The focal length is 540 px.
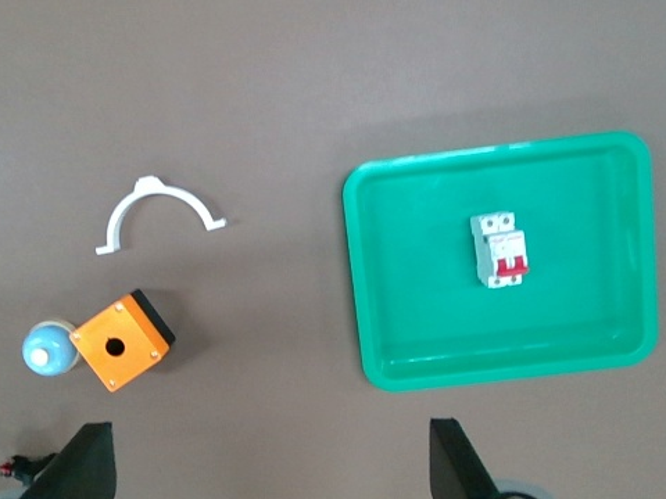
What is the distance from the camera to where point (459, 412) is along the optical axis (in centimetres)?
65.4

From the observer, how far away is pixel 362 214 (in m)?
0.599

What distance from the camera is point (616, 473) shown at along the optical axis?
67.0cm

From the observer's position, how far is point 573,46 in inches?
22.93

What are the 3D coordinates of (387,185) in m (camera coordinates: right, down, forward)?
(0.061, -0.072, 0.604)

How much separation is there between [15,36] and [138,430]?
48.1 centimetres

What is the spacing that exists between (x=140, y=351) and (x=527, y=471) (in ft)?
1.581

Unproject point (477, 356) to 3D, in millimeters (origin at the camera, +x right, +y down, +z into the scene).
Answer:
(168, 125, 634)

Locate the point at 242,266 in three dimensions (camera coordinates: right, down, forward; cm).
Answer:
(-10.6, 2.0, 62.0)

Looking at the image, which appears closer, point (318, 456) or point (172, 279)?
point (172, 279)

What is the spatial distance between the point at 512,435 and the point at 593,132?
366 millimetres

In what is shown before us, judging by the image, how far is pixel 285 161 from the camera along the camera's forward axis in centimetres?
60.0

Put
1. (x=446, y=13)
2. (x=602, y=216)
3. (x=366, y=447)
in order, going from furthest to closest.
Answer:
(x=366, y=447) → (x=602, y=216) → (x=446, y=13)

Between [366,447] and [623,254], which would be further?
[366,447]

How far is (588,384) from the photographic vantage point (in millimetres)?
650

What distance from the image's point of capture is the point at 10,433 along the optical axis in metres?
0.652

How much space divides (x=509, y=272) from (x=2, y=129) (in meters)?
0.580

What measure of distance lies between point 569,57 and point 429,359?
1.214 feet

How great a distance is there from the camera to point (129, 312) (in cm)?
56.4

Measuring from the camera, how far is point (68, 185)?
0.601m

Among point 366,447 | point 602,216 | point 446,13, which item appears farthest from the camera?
point 366,447

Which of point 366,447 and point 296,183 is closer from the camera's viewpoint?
point 296,183

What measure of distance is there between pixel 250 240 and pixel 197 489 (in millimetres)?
324
